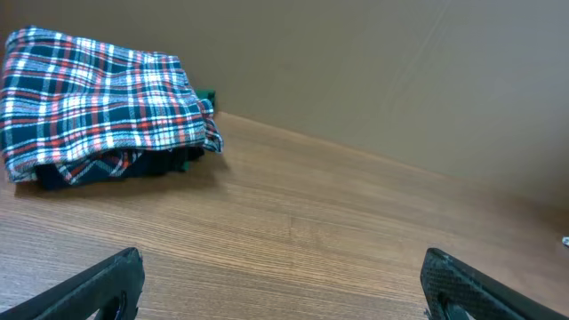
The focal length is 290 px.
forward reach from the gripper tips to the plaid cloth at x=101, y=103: 25.1 cm
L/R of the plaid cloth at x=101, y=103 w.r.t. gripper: left
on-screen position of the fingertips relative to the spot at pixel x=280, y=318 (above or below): above
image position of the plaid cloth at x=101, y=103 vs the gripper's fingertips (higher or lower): higher
